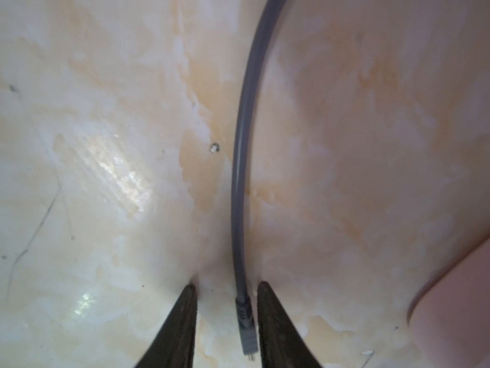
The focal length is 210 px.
Question: How far is the plug seen at column 247, row 336 displaced sideways from the gripper fingers? Measure in cm. No need to be exact.
Answer: 1 centimeter to the right

Question: Quick one: in the hand's frame, is the plug seen at column 247, row 336 up or down from the tool line, and how far?
A: 2 centimeters down B: 2 centimeters up
Answer: A

